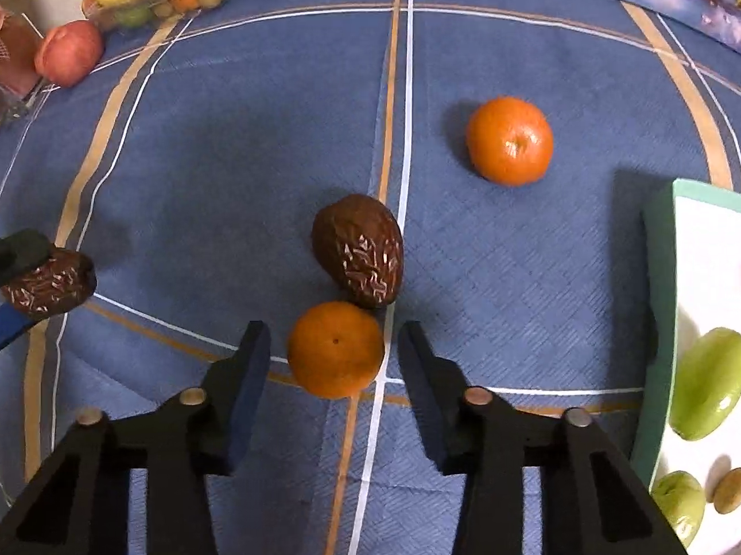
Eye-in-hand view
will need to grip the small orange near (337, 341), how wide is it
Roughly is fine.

3 cm.

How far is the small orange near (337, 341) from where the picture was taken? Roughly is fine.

11 cm.

